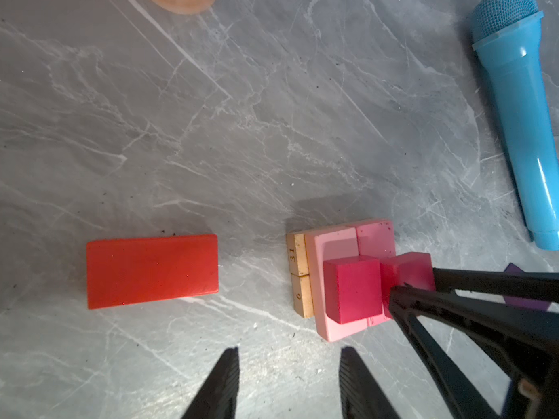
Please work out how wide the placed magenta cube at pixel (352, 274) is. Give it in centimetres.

3.3 cm

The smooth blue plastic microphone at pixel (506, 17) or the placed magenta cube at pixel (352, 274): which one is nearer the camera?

the placed magenta cube

